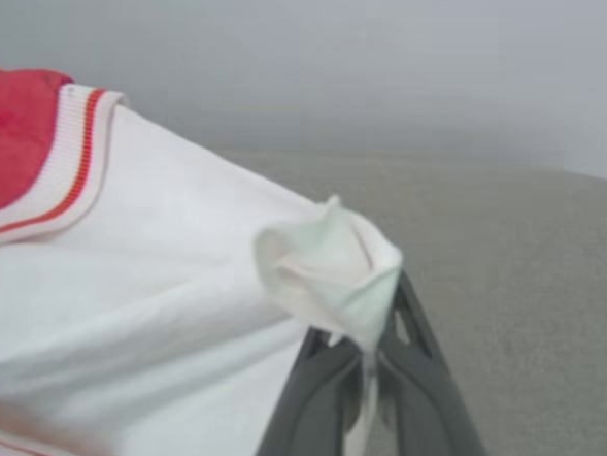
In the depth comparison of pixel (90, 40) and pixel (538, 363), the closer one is pixel (538, 363).
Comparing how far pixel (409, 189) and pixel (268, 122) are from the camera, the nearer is pixel (409, 189).
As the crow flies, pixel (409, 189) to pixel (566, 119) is 26.7cm.
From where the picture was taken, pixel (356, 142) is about 58.2cm away.
